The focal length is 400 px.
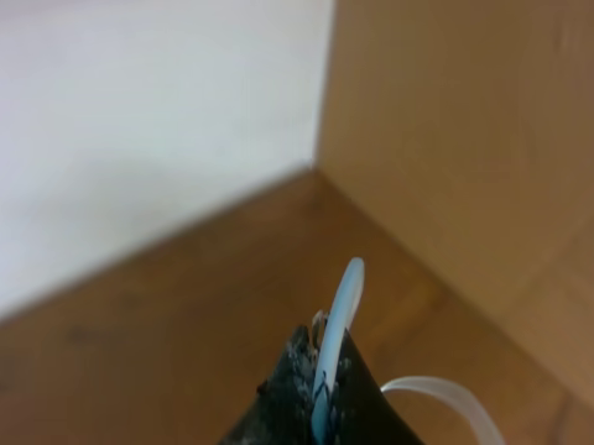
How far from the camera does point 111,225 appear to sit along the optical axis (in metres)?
0.548

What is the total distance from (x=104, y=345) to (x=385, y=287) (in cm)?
38.6

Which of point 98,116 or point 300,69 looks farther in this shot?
point 300,69

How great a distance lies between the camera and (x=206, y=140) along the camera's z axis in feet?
1.854

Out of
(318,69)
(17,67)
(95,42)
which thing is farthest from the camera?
(318,69)

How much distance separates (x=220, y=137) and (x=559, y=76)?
0.417 meters

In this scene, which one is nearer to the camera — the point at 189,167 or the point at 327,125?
the point at 189,167

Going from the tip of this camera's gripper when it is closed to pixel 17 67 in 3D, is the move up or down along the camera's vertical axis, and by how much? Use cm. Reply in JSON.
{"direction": "up", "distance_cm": 17.7}

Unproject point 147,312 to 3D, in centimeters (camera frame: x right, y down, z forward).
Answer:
(-20.0, 12.1, 54.5)

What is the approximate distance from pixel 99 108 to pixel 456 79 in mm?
400

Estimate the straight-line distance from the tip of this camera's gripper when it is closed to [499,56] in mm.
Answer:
422

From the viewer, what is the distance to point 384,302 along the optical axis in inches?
22.56

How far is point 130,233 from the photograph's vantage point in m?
0.579

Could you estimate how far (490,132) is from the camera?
44.5cm

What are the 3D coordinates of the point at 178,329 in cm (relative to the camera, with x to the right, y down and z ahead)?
(-15.5, 14.0, 53.2)

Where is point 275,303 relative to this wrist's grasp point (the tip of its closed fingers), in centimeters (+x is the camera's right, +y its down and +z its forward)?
(-3.2, 7.9, 46.8)

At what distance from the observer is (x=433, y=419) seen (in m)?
0.473

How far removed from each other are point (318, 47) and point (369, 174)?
0.207m

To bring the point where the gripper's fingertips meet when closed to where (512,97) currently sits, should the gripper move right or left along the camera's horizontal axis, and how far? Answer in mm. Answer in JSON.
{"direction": "right", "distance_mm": 222}

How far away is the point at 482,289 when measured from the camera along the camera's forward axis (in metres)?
0.552

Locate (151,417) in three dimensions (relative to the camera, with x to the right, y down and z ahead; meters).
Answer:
(-0.166, 0.223, 0.462)

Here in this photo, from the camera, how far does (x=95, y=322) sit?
1.741 ft

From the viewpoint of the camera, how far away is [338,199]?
0.699 meters

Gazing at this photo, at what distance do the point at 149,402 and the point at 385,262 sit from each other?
37.2 cm

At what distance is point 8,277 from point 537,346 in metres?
0.674

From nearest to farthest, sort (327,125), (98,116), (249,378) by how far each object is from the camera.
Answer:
(98,116) → (249,378) → (327,125)

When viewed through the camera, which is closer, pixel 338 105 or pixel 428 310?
pixel 428 310
